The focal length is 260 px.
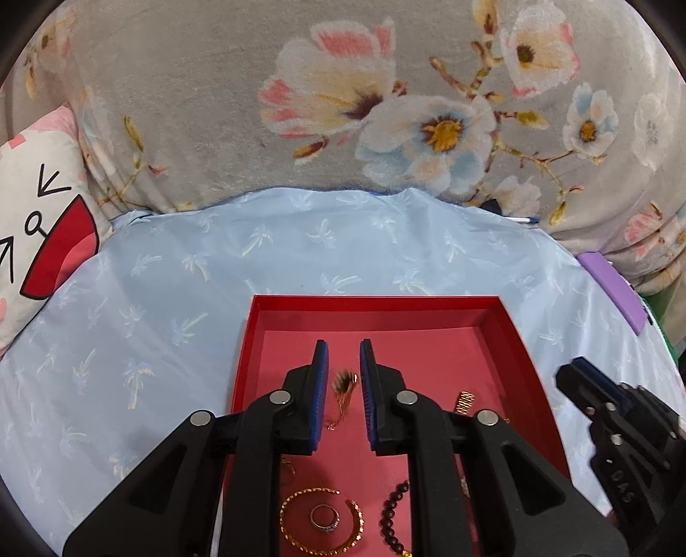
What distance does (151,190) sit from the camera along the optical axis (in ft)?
1.159

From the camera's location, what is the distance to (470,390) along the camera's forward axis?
0.694 ft

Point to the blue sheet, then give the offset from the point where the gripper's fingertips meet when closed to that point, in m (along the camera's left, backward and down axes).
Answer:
[326,253], offset (0.020, -0.189, -0.065)

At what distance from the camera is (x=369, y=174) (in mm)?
395

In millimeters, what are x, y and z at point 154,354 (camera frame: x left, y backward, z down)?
(188, -205, 76)

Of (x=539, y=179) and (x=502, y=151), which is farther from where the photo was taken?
(x=539, y=179)

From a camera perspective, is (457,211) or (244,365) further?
(457,211)

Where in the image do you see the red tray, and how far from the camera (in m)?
(377, 302), 0.231 m

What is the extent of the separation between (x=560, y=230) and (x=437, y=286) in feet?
1.253

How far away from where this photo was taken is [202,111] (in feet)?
0.896

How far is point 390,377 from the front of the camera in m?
0.089

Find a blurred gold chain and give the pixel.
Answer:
(343, 396)

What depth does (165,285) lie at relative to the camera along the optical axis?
26.3 centimetres

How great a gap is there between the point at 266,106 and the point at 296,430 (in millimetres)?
363

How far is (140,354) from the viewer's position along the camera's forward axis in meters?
0.202

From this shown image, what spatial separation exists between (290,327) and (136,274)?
224 mm

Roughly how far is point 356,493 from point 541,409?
164 mm

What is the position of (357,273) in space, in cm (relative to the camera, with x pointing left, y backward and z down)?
(-1.7, -30.7, -0.6)

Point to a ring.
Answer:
(325, 516)

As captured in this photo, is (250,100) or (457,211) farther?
(457,211)

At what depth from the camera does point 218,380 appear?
0.202 metres
